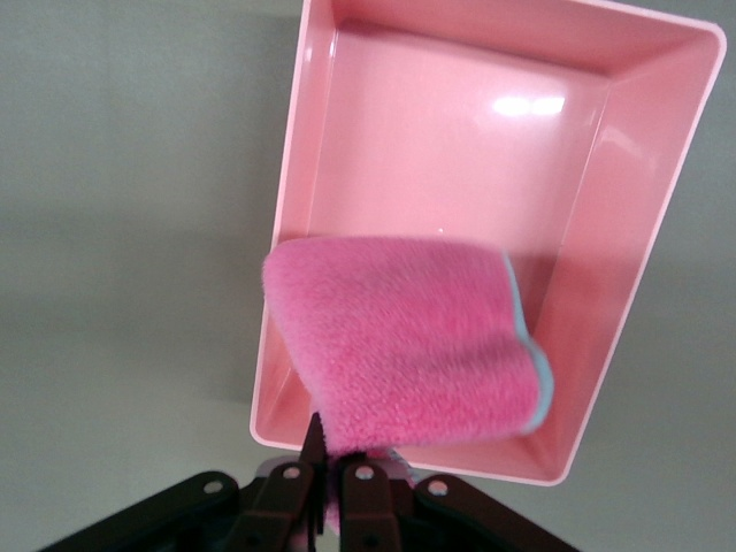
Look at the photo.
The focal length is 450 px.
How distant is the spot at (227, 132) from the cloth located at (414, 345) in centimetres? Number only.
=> 28.2
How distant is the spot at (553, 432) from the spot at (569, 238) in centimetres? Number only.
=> 16.1
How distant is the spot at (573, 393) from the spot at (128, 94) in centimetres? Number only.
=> 41.6
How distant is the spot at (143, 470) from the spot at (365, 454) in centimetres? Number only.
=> 41.4
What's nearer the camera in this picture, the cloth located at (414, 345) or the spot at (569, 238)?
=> cloth located at (414, 345)
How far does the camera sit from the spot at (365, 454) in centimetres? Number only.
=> 13.4
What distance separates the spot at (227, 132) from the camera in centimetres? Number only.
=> 35.4
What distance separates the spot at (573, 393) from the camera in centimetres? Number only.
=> 34.0
